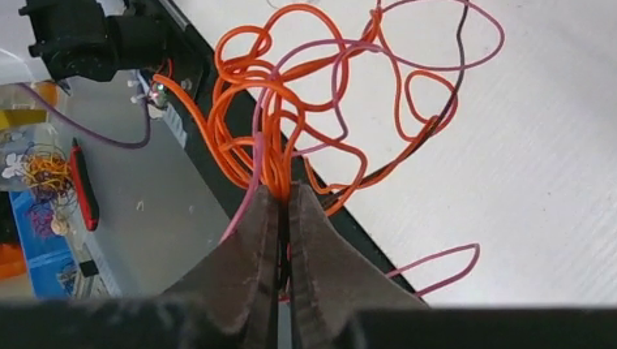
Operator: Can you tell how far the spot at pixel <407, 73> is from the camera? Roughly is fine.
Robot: roughly 39 centimeters
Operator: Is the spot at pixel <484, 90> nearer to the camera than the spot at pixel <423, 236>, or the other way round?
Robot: the spot at pixel <484, 90>
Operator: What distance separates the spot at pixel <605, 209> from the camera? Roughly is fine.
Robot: roughly 31 centimeters
